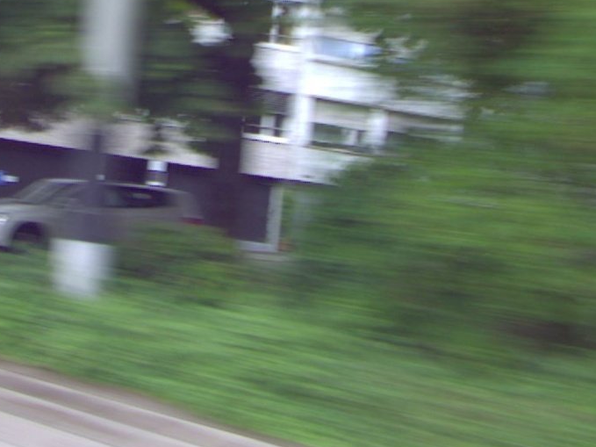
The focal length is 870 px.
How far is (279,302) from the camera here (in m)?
8.42

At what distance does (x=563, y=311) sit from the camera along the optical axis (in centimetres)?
676

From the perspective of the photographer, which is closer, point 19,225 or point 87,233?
point 87,233

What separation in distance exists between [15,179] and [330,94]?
35.5 feet

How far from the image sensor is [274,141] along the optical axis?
2894 centimetres

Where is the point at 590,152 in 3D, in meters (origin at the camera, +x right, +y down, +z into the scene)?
(2.04, -0.49, 6.78)

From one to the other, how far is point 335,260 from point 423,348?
47.3 inches

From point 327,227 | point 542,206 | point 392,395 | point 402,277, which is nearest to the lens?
point 392,395

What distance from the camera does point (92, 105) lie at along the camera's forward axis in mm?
8035

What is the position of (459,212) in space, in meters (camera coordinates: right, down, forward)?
(1.34, -0.10, 7.92)

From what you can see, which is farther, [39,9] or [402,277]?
[39,9]

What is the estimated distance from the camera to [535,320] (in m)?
6.72

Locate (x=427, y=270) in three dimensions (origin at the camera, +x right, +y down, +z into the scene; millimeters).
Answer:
(996, 367, 7312)

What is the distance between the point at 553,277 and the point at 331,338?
5.54ft

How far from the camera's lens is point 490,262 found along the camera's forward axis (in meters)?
6.70

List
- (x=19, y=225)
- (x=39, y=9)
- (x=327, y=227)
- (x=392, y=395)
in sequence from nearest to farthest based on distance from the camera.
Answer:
(x=392, y=395) → (x=327, y=227) → (x=39, y=9) → (x=19, y=225)

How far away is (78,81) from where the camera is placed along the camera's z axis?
8109 mm

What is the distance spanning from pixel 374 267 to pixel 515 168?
1.42 metres

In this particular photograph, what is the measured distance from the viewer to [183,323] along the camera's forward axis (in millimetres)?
7679

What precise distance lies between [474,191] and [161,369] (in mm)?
2823

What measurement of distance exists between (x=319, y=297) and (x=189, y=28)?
4.74m

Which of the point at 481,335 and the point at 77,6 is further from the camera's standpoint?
the point at 77,6

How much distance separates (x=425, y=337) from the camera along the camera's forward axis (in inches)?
292
